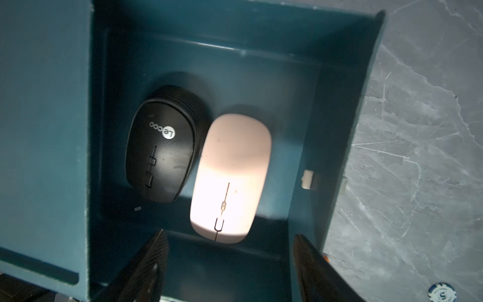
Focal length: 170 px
What lateral offset do the fingertips have to make up to be aligned with the black mouse seen at (159, 149)?
a. right: 6.2cm
b. left: 6.2cm
b
The black mouse seen at (159, 149): still ahead of the fingertips after they advance 10cm in the direction they face?
a. No
b. Yes
a
Find how much the black mouse seen at (159, 149) is above or below the end effector axis, per the wrist camera.
a. up: 2.6cm
b. down: 2.6cm
a
